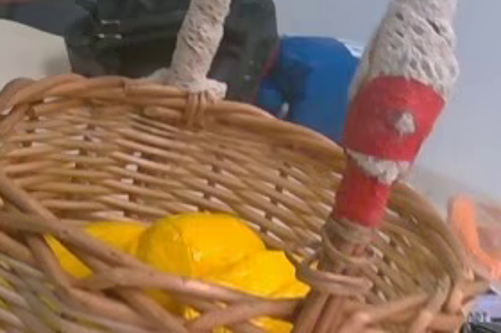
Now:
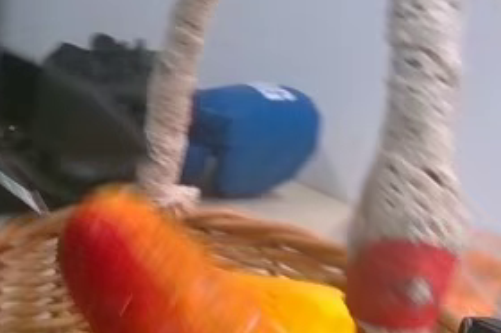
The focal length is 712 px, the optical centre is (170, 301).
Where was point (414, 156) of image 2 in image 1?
[420, 8]
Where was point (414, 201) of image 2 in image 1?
[413, 44]
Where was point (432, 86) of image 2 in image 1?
out of view
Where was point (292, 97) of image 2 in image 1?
hidden
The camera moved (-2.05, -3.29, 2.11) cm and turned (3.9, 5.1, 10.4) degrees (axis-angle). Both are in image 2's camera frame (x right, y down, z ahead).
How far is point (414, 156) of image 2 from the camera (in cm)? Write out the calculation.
Match in image 1: (420, 8)
Lens distortion: small
Without the rotation = (420, 8) rotated by (-3.9, -5.1, -10.4) degrees = (296, 37)
Parallax in y = 37 - 156 = -119 px
Pixels from centre = 37 - 301 = -264 px
Depth = (focal length · move down - pixels from centre · move ahead) / parallax = (712 · (-3.29) - (-264) · 2.11) / (-119) = (-2342.48 - (-557.04)) / (-119) = -1785.44 / (-119) = 15.0 cm
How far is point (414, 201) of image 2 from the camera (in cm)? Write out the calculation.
Match in image 1: (413, 44)
Lens distortion: small
Without the rotation = (413, 44) rotated by (-3.9, -5.1, -10.4) degrees = (296, 71)
Parallax in y = 71 - 201 = -130 px
Pixels from centre = 71 - 301 = -230 px
Depth = (focal length · move down - pixels from centre · move ahead) / parallax = (712 · (-3.29) - (-230) · 2.11) / (-130) = (-2342.48 - (-485.3)) / (-130) = -1857.18 / (-130) = 14.3 cm
